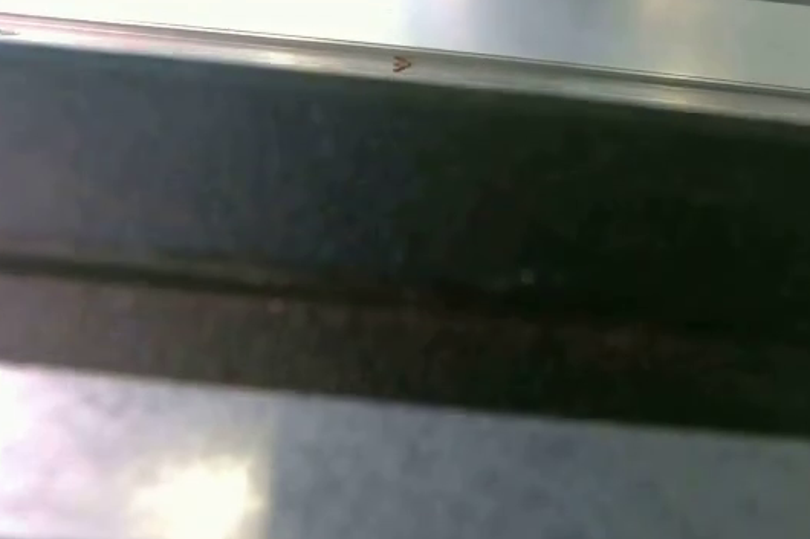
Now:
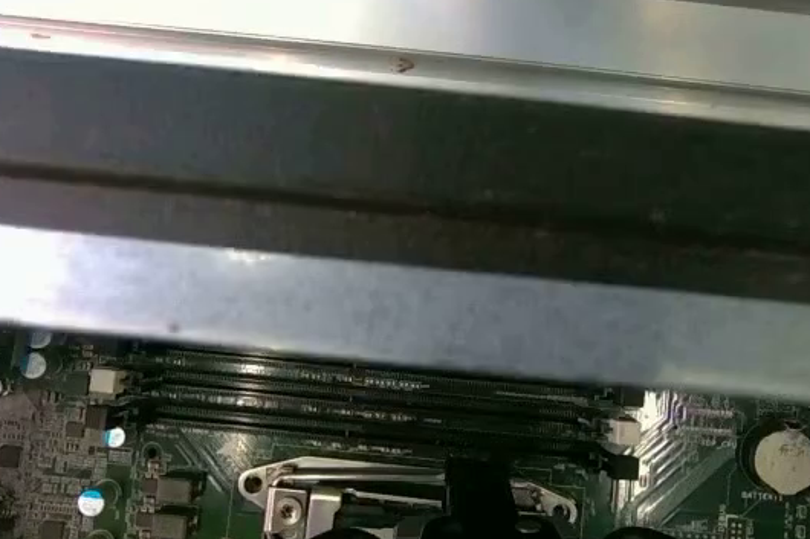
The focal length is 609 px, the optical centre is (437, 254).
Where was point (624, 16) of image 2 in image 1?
[639, 10]
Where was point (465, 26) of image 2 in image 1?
[462, 20]
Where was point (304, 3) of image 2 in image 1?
out of view
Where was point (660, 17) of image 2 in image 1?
[679, 12]
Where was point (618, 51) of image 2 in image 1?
[633, 48]
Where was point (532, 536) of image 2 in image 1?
out of view
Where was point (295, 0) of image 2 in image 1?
out of view
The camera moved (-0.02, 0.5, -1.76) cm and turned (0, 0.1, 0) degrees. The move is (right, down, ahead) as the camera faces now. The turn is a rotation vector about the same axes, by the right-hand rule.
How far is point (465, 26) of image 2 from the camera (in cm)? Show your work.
Match in image 1: (462, 20)
Lens distortion: small
With the camera's turn undone = (462, 20) rotated by (0, -0.1, 0) degrees = (461, 20)
Parallax in y = 20 - 26 = -6 px, too small to triangulate
Estimated depth ≈ 22.5 cm
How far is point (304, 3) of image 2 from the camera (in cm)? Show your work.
Match in image 1: out of view, so can't triangulate
Estimated depth ≈ 22.3 cm
